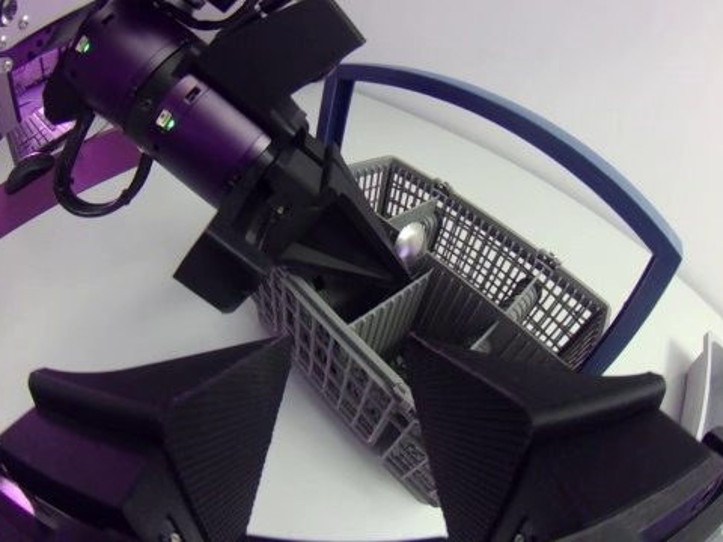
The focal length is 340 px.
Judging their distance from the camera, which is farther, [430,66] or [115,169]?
[430,66]

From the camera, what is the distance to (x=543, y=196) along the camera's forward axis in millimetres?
525

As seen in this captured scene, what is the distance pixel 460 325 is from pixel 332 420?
116 mm

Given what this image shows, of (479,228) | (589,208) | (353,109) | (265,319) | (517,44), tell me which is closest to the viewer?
(479,228)

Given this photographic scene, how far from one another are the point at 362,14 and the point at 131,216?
2.242 ft

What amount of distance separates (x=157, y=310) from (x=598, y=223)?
0.66 meters

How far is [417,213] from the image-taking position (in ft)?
0.83

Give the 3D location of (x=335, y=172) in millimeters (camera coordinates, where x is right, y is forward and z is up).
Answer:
(-14, 172, 51)

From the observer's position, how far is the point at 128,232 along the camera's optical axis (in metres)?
0.35

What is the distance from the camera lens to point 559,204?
0.52m

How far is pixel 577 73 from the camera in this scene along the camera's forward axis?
428 mm

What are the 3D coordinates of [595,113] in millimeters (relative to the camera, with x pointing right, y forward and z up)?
(409, 445, 265)

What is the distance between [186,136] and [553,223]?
0.51 meters

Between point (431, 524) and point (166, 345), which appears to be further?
point (166, 345)

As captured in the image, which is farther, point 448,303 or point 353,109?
point 353,109

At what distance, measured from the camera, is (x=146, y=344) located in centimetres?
25.4

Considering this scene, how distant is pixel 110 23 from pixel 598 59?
63.8 cm

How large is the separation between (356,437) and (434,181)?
20.5cm

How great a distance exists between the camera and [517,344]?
0.620 feet

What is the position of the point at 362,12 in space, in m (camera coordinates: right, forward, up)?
(0.006, 0.648, 0.614)

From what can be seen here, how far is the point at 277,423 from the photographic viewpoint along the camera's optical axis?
0.756 feet

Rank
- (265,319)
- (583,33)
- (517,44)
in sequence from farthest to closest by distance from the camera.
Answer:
1. (517,44)
2. (583,33)
3. (265,319)

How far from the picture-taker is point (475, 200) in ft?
1.57
